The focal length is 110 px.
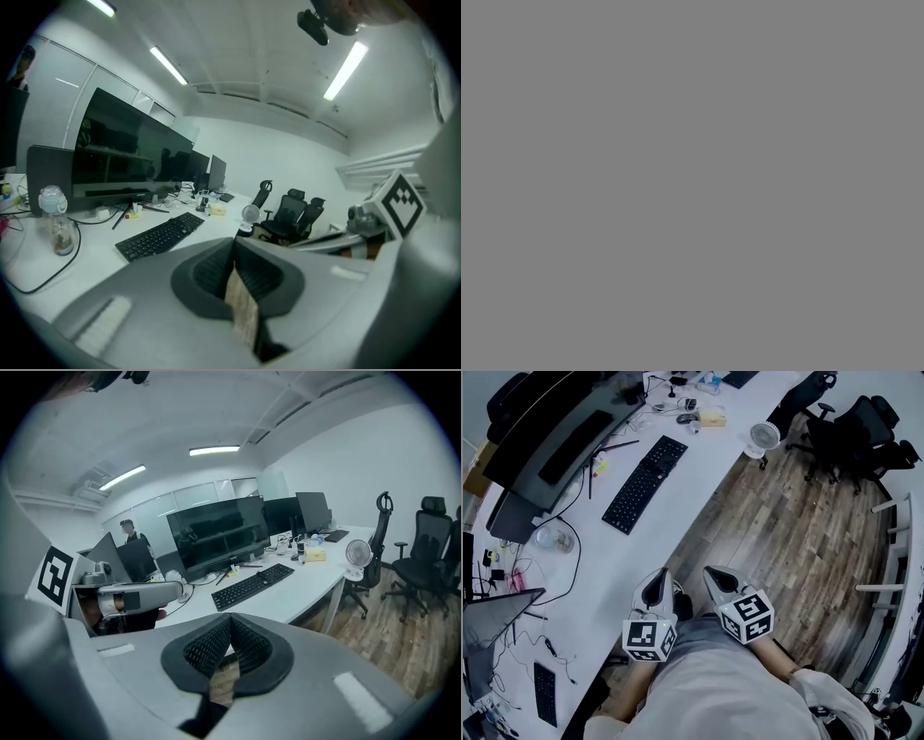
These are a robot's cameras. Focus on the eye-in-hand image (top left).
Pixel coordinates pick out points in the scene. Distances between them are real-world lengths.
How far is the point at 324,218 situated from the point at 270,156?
7.088 feet

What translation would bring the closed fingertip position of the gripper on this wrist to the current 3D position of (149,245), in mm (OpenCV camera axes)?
(-284, 151, 166)

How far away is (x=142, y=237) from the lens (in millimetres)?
297

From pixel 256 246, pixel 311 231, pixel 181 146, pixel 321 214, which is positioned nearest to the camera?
pixel 256 246

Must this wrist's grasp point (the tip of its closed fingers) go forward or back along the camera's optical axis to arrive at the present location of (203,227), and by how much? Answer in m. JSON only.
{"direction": "forward", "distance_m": 0.452}

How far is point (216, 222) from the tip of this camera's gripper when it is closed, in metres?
0.616

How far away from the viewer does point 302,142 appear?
2.518 metres

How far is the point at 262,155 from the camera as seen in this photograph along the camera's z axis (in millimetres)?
2666

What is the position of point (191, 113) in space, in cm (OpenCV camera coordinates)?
(-138.1, -236.5, 311.9)

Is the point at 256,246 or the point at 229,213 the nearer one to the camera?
the point at 256,246

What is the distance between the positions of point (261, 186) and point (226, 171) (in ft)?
4.599

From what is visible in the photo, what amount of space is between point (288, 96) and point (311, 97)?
608 mm

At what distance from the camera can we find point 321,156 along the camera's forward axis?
2394 mm

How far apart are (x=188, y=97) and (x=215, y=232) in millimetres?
4242

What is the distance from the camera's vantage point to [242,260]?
89mm

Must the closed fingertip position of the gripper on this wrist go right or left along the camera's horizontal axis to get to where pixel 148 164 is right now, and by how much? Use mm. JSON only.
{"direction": "left", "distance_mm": 407}

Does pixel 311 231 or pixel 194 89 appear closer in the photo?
pixel 311 231

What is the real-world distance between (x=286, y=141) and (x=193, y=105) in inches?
128.09

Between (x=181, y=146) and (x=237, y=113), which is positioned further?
(x=237, y=113)

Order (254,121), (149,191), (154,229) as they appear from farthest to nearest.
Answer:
1. (254,121)
2. (149,191)
3. (154,229)

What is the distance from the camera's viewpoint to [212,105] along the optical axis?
3029 millimetres

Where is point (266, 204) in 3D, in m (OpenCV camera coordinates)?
(0.820, 0.510, 2.567)

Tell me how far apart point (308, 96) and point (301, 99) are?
0.771 feet

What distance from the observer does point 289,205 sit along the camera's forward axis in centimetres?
195.2

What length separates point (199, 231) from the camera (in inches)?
20.27

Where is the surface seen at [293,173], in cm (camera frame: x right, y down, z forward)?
(151.9, -25.6, 249.9)

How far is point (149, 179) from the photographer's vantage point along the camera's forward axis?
469 mm
